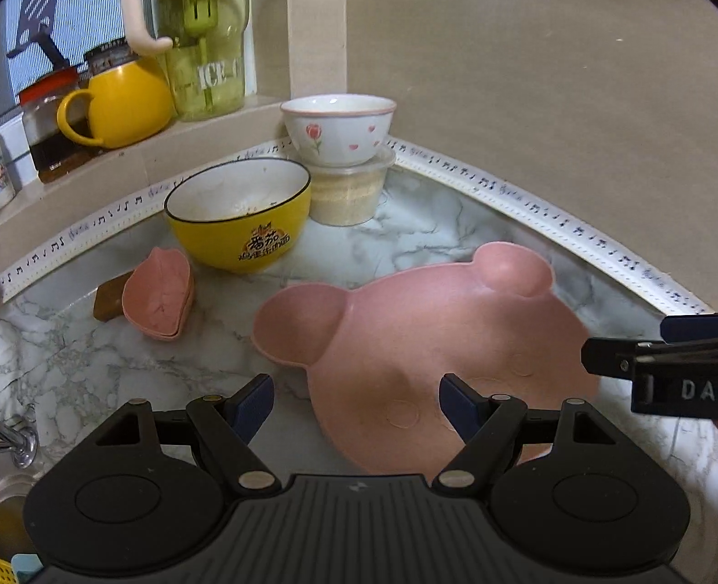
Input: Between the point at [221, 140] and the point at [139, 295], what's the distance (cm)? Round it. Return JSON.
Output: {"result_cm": 18}
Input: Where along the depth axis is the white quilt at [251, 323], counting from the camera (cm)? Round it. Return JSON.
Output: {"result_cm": null}
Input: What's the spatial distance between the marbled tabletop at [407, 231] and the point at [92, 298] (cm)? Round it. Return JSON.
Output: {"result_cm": 33}
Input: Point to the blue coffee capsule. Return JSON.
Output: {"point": null}
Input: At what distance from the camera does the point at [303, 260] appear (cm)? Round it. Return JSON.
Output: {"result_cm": 31}
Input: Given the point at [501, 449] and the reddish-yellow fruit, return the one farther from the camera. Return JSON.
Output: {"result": null}
